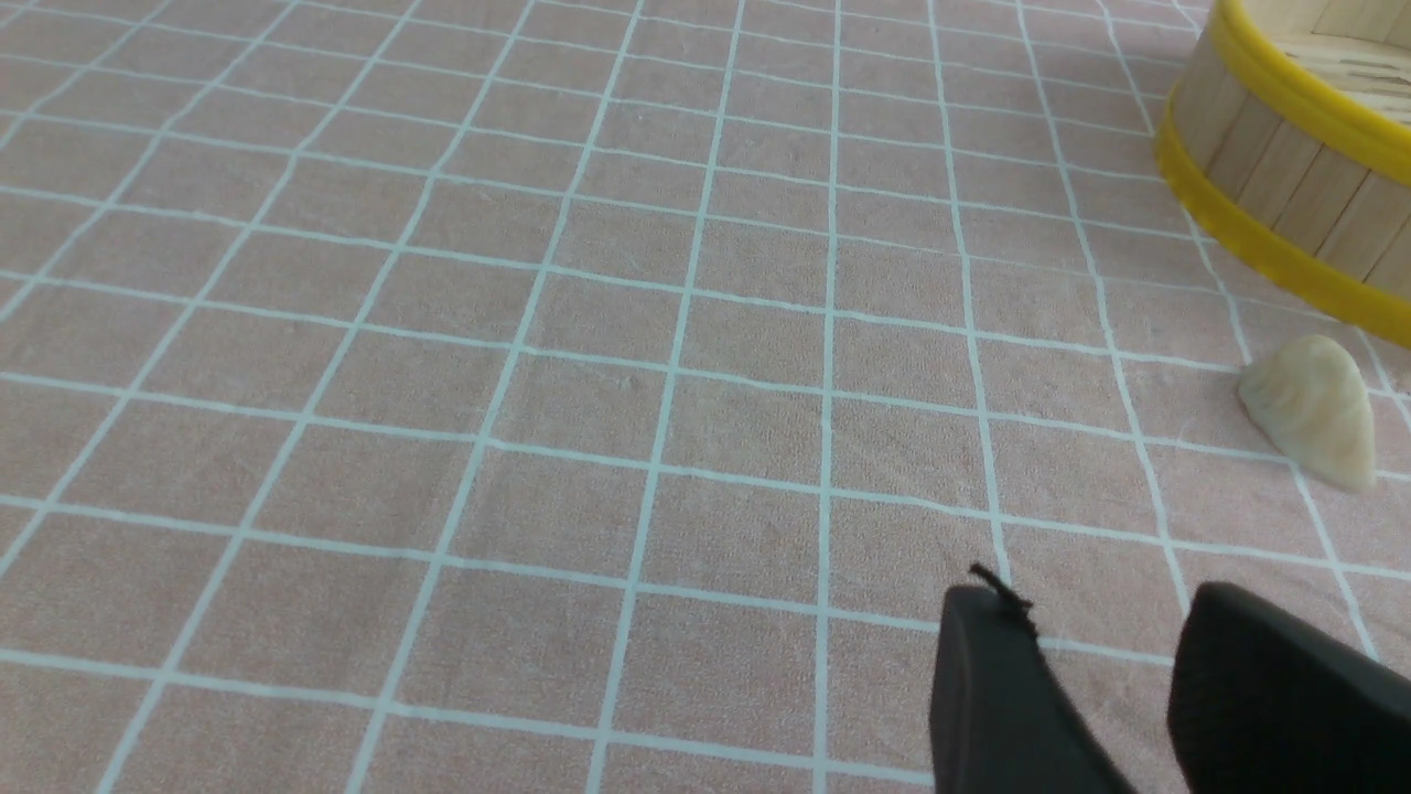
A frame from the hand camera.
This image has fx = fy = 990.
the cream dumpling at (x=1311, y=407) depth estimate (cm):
31.9
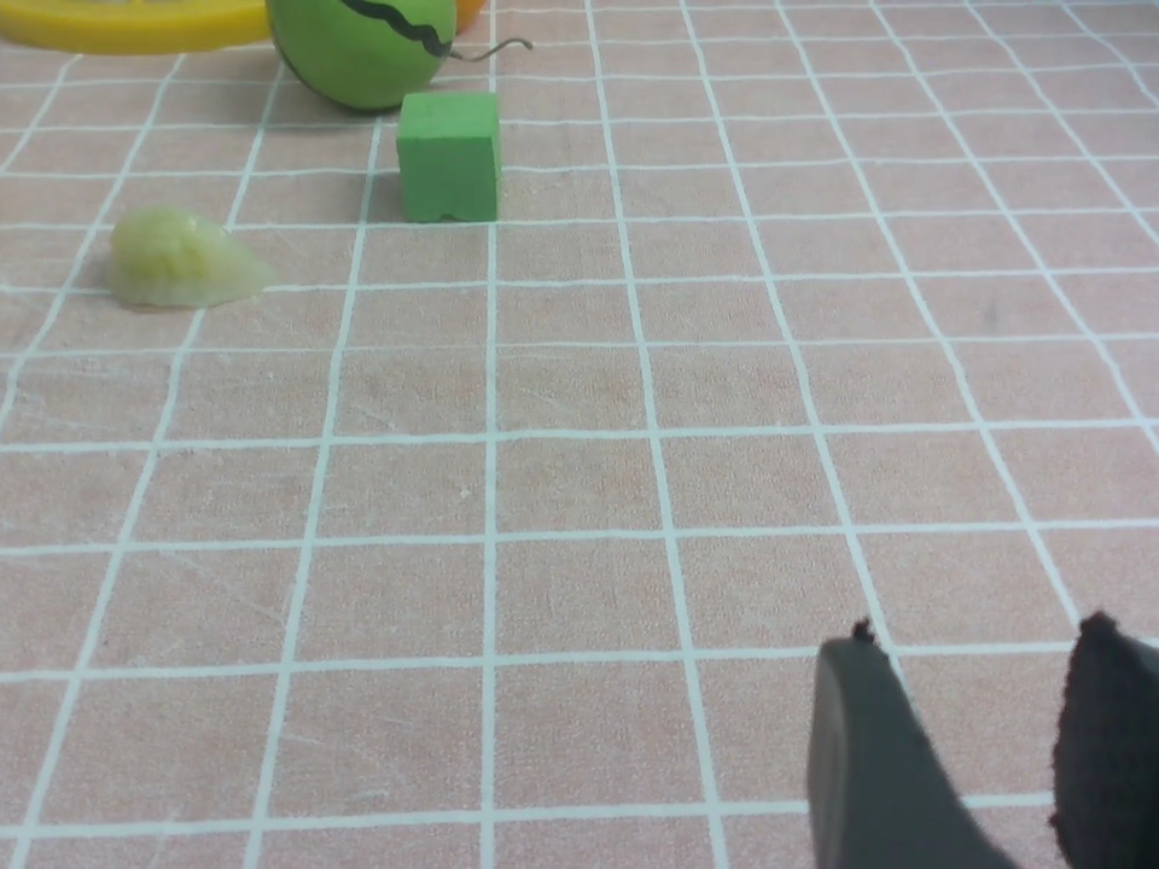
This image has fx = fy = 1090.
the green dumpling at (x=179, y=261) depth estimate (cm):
37.1
